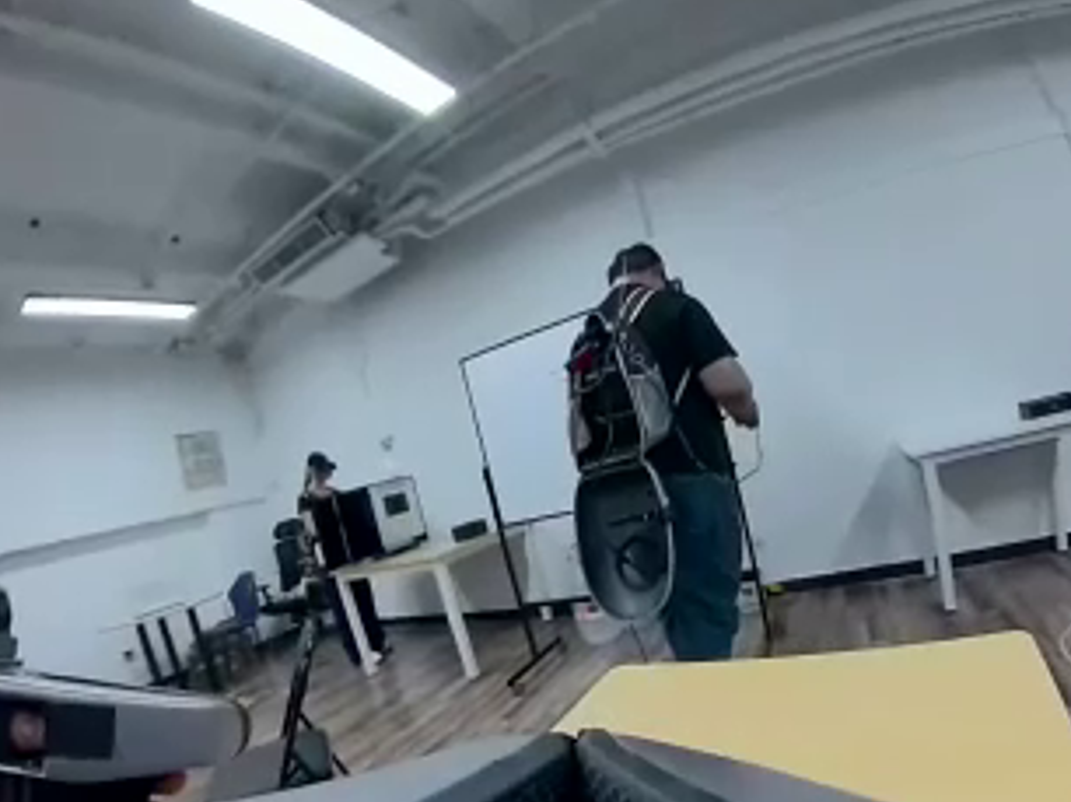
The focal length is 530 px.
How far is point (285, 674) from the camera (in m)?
3.584
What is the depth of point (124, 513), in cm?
378.7
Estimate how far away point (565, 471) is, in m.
2.661
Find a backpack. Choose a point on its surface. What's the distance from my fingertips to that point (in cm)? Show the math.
Where the fingertips would meet: at (546, 722), depth ≈ 10.7 cm
Backpack: at (621, 401), depth ≈ 158.6 cm
Ahead = object depth − fingertip depth = 158.6 − 10.7 = 147.9 cm
Right of the fingertips ≈ 13.4 cm
Down from the fingertips ≈ -27.0 cm
Distance = √(ahead² + right² + down²) = √(147.9² + 13.4² + (-27.0)²) = 150.9 cm
